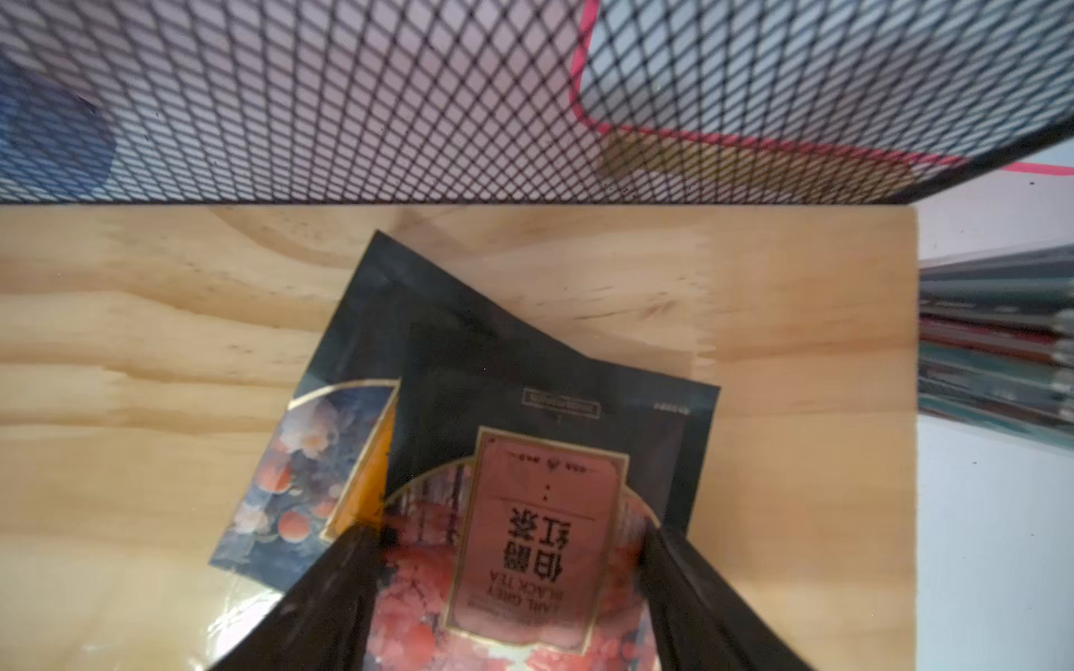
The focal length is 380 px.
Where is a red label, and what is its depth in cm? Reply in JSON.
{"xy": [546, 490], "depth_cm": 9.2}
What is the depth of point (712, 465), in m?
0.105
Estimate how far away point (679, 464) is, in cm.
10.0
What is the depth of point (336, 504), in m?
0.099
